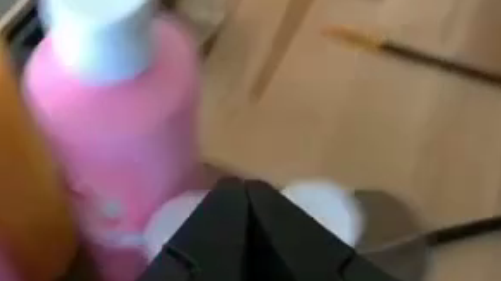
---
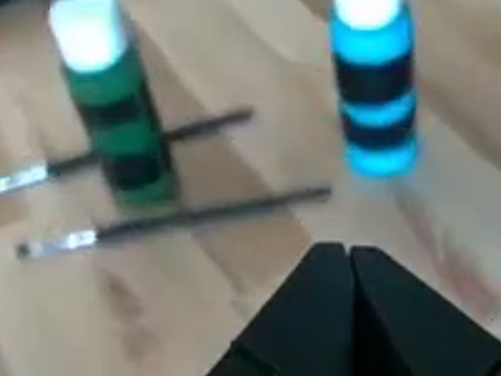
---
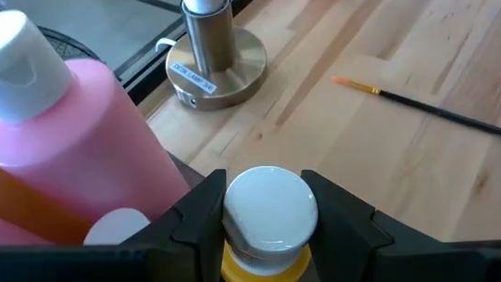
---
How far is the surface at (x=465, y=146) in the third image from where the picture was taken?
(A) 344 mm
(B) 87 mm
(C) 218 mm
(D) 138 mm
(C) 218 mm
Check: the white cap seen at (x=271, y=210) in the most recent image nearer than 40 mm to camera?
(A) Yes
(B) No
(B) No
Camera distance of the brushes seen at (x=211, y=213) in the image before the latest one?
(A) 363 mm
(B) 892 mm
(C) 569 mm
(A) 363 mm
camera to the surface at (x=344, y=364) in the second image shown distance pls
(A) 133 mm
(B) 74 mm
(B) 74 mm
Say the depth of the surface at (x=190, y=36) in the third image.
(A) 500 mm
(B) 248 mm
(B) 248 mm
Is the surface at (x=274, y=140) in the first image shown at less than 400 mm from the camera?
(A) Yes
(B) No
(A) Yes
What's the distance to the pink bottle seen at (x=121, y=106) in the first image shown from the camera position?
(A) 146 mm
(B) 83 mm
(A) 146 mm
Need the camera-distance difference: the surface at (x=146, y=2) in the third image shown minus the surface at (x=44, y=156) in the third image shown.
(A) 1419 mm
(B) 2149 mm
(B) 2149 mm
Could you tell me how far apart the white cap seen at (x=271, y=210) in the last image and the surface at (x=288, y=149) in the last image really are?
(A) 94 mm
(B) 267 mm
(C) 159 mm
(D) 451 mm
(C) 159 mm
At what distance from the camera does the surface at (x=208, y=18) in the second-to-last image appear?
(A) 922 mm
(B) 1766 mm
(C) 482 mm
(C) 482 mm
